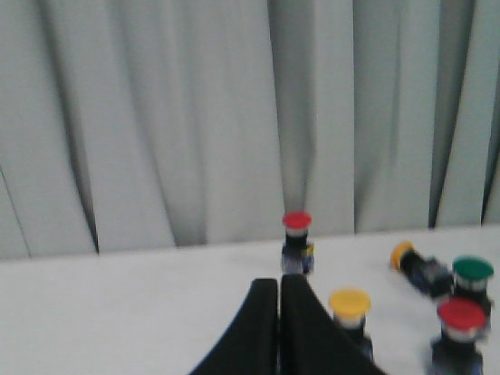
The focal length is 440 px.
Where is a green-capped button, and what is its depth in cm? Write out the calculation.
Position in the image: (472, 268)
Opposite edges: (453, 268), (492, 268)
Apparent span = 492 - 453 = 39 px
True span ≈ 3.6 cm
Distance from the camera = focal length * true span / apparent span = 440 * 3.6 / 39 = 40.6 cm
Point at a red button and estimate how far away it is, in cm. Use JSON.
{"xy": [462, 314], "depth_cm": 36.7}
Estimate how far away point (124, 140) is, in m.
0.601
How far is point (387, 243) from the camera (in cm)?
66.3
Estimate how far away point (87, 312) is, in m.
0.523
